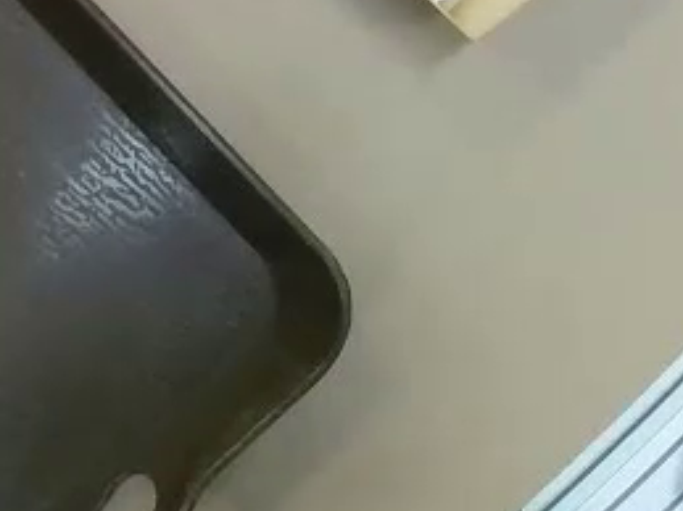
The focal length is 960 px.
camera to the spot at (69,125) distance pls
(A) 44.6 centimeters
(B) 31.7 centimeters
B
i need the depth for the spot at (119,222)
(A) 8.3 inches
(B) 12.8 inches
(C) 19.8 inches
B
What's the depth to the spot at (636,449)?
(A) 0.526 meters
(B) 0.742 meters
A
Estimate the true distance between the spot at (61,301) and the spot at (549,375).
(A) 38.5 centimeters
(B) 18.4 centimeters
B
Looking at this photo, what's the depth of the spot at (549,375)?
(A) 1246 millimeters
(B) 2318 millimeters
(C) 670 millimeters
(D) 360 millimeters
D
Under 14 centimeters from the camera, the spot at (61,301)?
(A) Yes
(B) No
B
